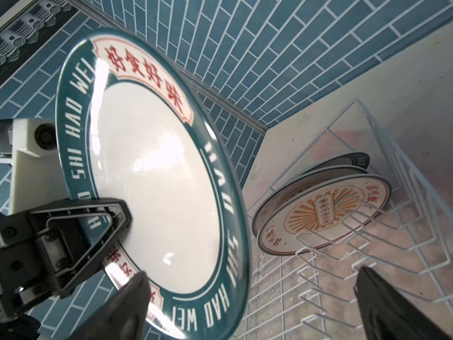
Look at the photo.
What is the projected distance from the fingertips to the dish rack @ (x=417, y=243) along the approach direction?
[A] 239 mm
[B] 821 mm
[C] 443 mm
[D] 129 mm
[D] 129 mm

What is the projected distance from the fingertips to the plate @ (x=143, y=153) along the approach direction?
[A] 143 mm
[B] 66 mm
[B] 66 mm

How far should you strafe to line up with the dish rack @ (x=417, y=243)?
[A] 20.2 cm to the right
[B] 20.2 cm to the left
[A] 20.2 cm to the right

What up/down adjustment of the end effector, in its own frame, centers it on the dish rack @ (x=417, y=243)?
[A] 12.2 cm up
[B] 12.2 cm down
[B] 12.2 cm down

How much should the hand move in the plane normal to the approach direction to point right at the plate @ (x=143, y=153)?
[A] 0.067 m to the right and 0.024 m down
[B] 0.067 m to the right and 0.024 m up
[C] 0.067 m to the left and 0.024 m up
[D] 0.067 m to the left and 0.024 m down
[C] 0.067 m to the left and 0.024 m up

